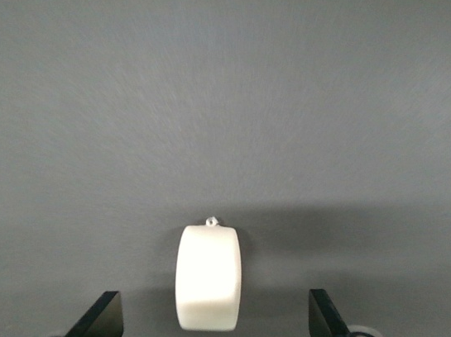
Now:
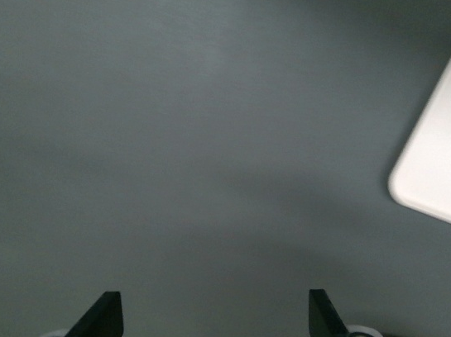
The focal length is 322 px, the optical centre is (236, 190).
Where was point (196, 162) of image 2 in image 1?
[389, 297]
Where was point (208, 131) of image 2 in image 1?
[395, 230]
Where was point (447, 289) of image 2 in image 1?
out of view
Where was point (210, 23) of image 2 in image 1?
[335, 34]
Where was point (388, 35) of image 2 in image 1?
out of view
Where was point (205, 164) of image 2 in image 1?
[408, 294]
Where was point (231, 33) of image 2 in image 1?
[379, 38]
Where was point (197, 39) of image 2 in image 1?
[320, 70]
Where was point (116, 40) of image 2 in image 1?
[167, 129]
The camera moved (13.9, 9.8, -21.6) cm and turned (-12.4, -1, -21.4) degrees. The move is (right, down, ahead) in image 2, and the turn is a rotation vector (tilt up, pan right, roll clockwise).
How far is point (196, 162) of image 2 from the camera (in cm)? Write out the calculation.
Match in image 1: (389, 297)
Lens distortion: small
Without the rotation = (389, 297) rotated by (12.4, 1, 21.4) degrees = (351, 272)
Parallax in x = 351 - 196 = 155 px
Pixels from centre = 351 - 236 = 115 px
Depth = (focal length * move right - pixels from centre * move ahead) / parallax = (322 * 13.9 - 115 * (-21.6)) / 155 = (4475.8 - (-2484)) / 155 = 6959.8 / 155 = 44.9 cm
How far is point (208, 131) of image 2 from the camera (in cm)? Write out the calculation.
Match in image 1: (395, 230)
Lens distortion: small
Without the rotation = (395, 230) rotated by (12.4, 1, 21.4) degrees = (386, 217)
Parallax in x = 386 - 208 = 178 px
Pixels from centre = 386 - 236 = 150 px
Depth = (focal length * move right - pixels from centre * move ahead) / parallax = (322 * 13.9 - 150 * (-21.6)) / 178 = (4475.8 - (-3240)) / 178 = 7715.8 / 178 = 43.3 cm
